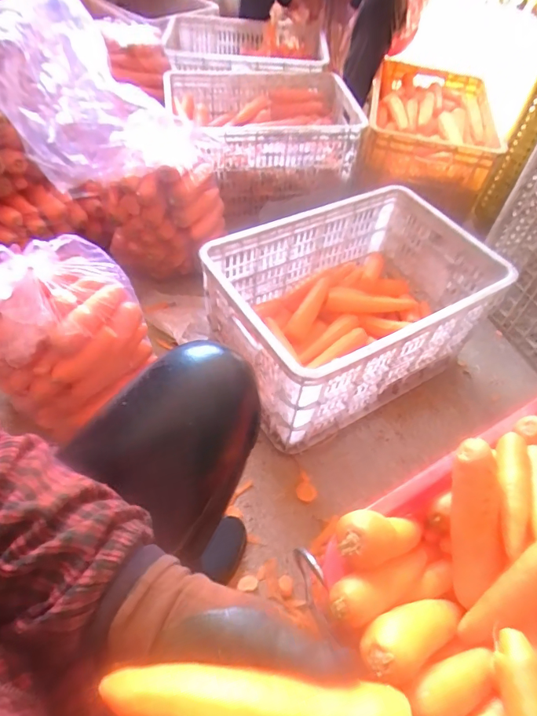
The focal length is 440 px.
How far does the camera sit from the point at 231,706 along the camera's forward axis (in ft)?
0.83

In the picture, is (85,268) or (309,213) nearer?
(85,268)

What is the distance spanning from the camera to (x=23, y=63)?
2.725 ft

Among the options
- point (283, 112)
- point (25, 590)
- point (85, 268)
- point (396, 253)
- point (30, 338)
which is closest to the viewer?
point (25, 590)

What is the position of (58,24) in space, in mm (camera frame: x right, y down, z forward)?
(-455, -722, 960)

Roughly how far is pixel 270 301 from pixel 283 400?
34.1 centimetres

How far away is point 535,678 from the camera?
0.38 meters

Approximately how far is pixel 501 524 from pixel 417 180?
1.05 meters

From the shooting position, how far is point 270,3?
1.64 meters

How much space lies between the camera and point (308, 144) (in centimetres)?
118.8

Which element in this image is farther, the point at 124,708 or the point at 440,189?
the point at 440,189

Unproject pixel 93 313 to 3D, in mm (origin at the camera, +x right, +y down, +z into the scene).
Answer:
(-267, -67, 673)

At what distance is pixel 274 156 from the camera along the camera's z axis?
46.37 inches

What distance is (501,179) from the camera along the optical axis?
1.32m

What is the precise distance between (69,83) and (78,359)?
61.5 cm

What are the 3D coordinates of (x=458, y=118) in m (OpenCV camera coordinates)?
(0.590, -0.746, 1.377)

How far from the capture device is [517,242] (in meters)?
1.04

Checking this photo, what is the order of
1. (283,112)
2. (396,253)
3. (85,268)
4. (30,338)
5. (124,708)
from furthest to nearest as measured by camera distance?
1. (283,112)
2. (396,253)
3. (85,268)
4. (30,338)
5. (124,708)

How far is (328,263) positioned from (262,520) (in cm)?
61.3

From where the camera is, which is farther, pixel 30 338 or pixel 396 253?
pixel 396 253

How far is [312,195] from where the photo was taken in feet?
4.40

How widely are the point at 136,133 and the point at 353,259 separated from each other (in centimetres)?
57.6

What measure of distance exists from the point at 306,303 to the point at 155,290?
0.38 m
